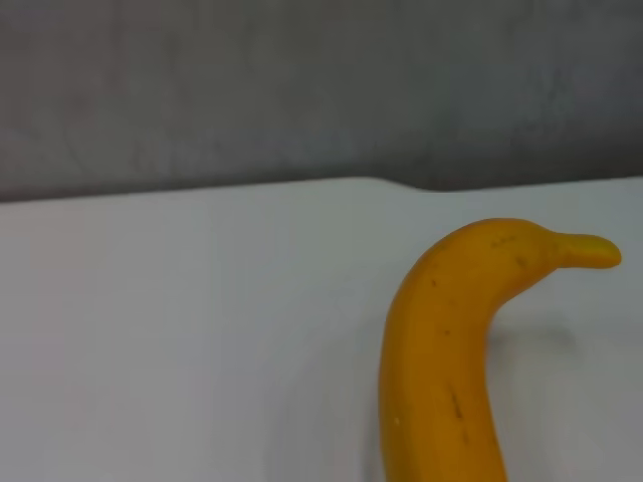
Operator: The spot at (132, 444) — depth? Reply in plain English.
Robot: From where the picture was taken, the spot at (132, 444) is about 10.6 in away.
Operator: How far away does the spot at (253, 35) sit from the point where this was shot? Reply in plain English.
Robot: The estimated depth of the spot at (253, 35) from the camera is 13.3 in.
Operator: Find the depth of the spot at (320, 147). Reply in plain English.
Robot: In this image, the depth of the spot at (320, 147) is roughly 15.8 in.
